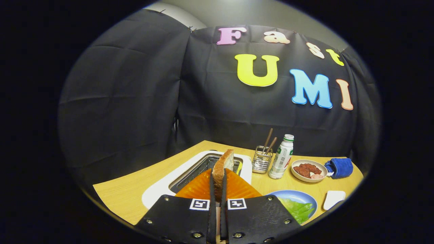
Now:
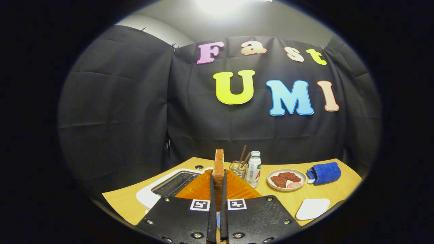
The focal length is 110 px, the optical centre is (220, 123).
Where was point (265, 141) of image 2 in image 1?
[285, 128]
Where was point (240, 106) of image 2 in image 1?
[262, 89]
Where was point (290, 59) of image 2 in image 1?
[312, 53]
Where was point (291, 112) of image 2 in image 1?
[312, 102]
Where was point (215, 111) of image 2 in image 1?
[235, 92]
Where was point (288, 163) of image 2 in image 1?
[304, 154]
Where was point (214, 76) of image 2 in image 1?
[236, 56]
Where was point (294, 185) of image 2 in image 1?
[317, 177]
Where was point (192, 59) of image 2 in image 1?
[211, 40]
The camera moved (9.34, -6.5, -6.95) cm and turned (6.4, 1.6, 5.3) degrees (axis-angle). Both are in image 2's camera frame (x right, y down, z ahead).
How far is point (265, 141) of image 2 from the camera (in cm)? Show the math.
Match in image 1: (285, 128)
Lens distortion: too large to triangulate
Depth ≈ 65.7 cm
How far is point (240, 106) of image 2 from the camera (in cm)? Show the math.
Match in image 1: (262, 89)
Lens distortion: too large to triangulate
Depth ≈ 70.7 cm
